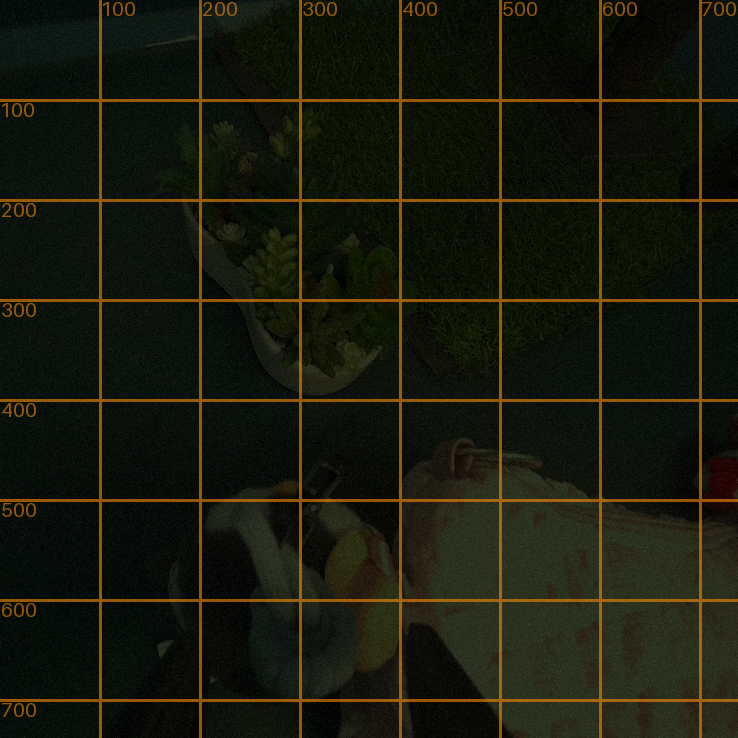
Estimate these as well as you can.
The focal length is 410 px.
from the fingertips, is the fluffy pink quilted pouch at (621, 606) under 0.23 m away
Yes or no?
Yes.

